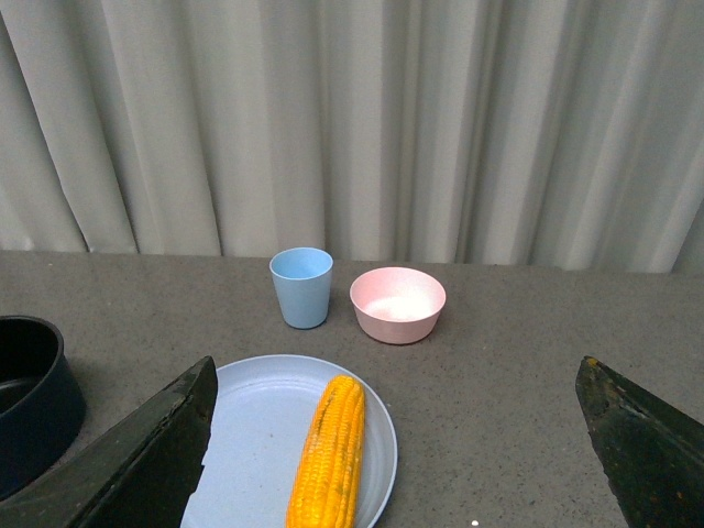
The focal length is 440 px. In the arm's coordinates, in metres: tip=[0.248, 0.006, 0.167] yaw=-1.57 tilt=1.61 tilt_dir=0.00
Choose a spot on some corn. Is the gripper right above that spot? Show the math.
Corn: pixel (326, 486)
Spot straight below the gripper: below the image
Error right in the image ≈ -0.031 m
Error up in the image ≈ 0.130 m
Image right, in the arm's axes = (cos(yaw), sin(yaw)) = (cos(-1.57), sin(-1.57)) = (0.001, -1.000)
Image up, in the arm's axes = (-sin(yaw), cos(yaw)) = (1.000, 0.001)
Move = error right × image right + error up × image up = -0.031 × (0.001, -1.000) + 0.130 × (1.000, 0.001) = (0.130, 0.031) m
Goal = tip + move = (0.248, 0.006) + (0.130, 0.031) = (0.378, 0.037) m
Distance to move = √(0.130² + 0.031²) = 0.134 m
Lined up (within 0.02 m)? 0.134 ≥ 0.02, so no
